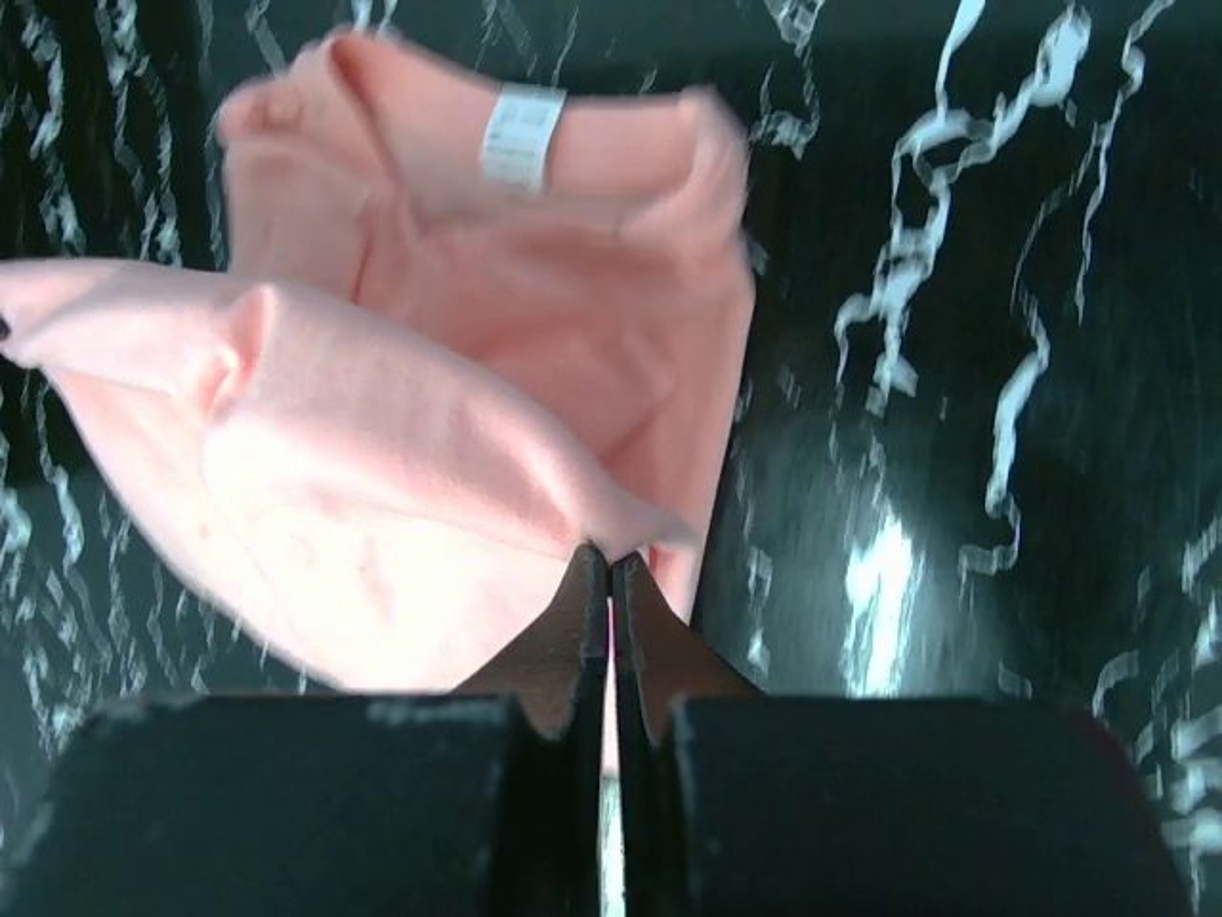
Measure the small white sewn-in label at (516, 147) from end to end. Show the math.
Physical size ≈ 3.3 cm
Edges: (508, 183), (531, 86)
Size in the image = √((531 − 508)² + (183 − 86)²) = 100 px
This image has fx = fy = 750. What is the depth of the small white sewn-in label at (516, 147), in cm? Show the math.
Depth = focal length × physical size / size in the image = 750 × 3.3 / 100 = 24.8 cm
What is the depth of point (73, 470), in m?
0.406
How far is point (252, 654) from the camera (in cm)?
39.4
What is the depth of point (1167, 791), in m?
0.244
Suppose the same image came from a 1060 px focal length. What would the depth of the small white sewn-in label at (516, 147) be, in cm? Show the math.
Depth = focal length × physical size / size in the image = 1060 × 3.3 / 100 = 35.0 cm
